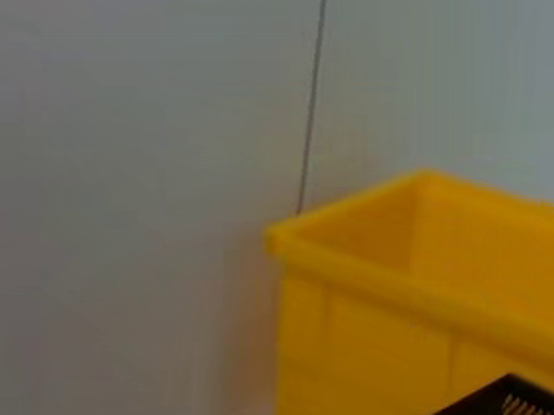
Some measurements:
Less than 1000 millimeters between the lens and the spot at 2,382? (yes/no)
Yes.

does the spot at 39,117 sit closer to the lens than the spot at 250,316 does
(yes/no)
Yes.

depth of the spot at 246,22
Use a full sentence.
The depth of the spot at 246,22 is 497 millimeters.

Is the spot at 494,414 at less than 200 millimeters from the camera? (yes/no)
No.

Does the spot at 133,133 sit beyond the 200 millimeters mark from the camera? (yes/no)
Yes.

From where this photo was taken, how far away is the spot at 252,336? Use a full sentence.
The distance between the camera and the spot at 252,336 comes out to 571 millimeters.

